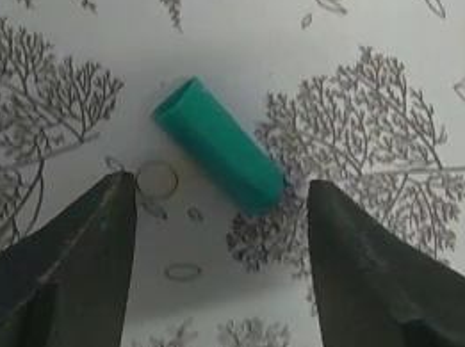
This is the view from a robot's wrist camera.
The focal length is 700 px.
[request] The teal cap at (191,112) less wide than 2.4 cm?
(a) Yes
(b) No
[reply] (a)
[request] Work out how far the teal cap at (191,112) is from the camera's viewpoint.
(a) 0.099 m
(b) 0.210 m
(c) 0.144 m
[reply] (c)
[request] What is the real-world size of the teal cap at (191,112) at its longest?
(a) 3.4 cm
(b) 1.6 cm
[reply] (a)
